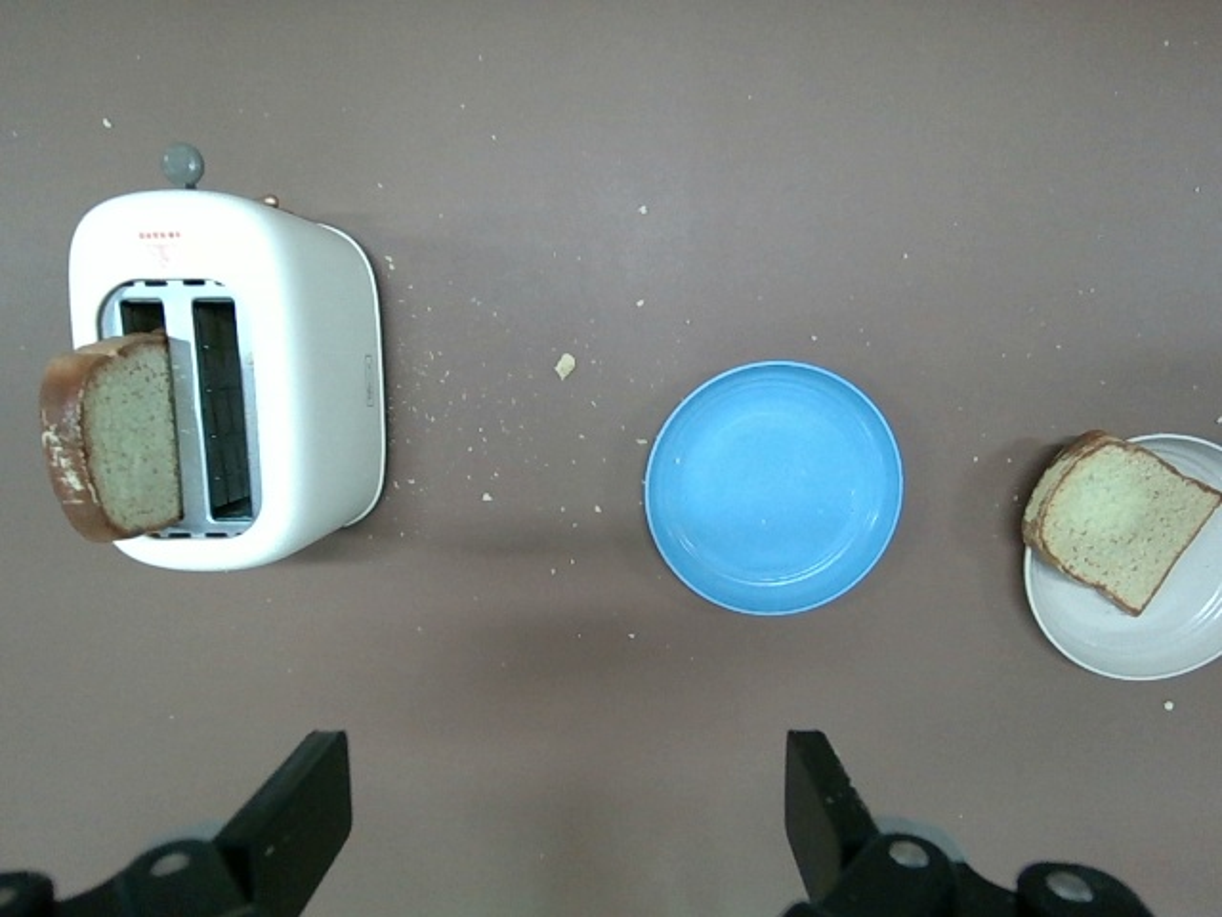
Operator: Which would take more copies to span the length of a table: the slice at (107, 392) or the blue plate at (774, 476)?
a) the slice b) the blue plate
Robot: a)
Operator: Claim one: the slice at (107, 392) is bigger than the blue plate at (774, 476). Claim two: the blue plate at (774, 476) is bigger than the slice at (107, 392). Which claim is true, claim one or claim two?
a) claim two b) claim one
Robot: a)
